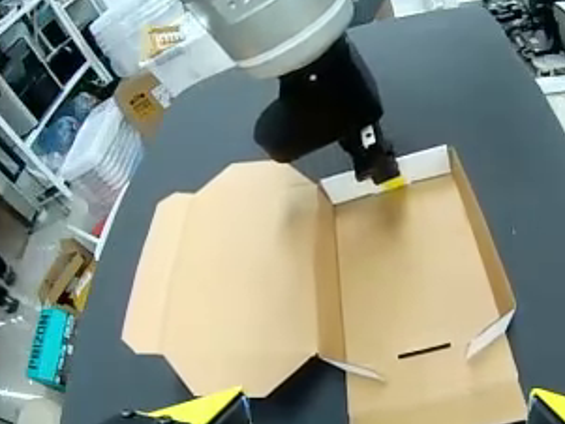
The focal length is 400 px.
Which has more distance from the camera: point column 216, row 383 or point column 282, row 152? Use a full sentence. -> Out of point column 282, row 152 and point column 216, row 383, the one further from the camera is point column 282, row 152.
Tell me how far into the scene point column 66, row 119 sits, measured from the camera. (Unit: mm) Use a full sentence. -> Point column 66, row 119 is at a depth of 3063 mm.
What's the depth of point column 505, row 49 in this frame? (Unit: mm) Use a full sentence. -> The range from the camera to point column 505, row 49 is 494 mm.
